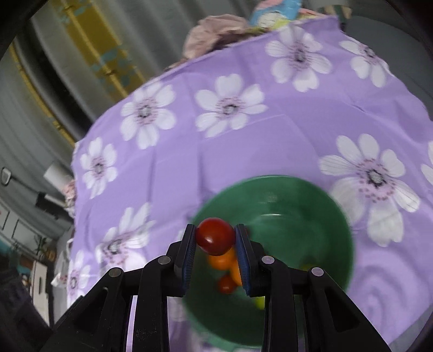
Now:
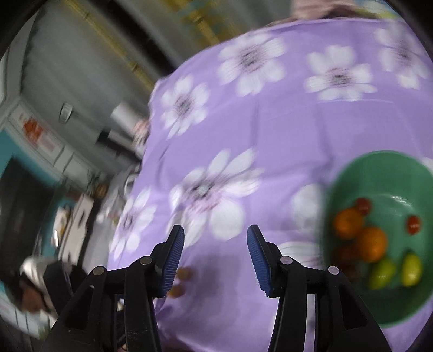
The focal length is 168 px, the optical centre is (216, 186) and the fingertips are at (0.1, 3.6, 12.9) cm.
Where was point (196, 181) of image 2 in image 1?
[112, 239]
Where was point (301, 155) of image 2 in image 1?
[184, 199]
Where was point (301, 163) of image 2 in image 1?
[183, 208]
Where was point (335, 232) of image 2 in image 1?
[208, 265]
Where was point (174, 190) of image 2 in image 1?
[96, 249]
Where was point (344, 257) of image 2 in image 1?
[224, 287]
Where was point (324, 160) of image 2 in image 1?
[199, 201]
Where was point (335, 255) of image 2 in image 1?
[215, 285]
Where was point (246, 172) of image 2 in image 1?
[142, 225]
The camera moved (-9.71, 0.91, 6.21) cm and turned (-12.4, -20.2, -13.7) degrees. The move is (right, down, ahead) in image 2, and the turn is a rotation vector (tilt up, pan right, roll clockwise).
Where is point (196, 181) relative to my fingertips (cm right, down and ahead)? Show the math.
Match in image 1: (112, 239)
Lens distortion: too large to triangulate
Estimated depth ~ 36.8 cm
Right of the camera ~ -4.2 cm
Down from the camera ~ -0.9 cm
Offset = (right, down, depth) - fingertips = (-4.2, -0.9, 36.8) - (0.1, 3.6, 12.9) = (-4.3, -4.5, 23.9) cm
Between the fingers? no
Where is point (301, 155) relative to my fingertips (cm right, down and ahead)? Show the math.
Match in image 1: (184, 199)
Lens distortion: too large to triangulate
Estimated depth ~ 26.9 cm
Right of the camera ~ 15.4 cm
Down from the camera ~ -5.4 cm
Offset = (right, down, depth) - fingertips = (15.4, -5.4, 26.9) - (0.1, 3.6, 12.9) = (15.3, -9.0, 14.0) cm
Between the fingers? no
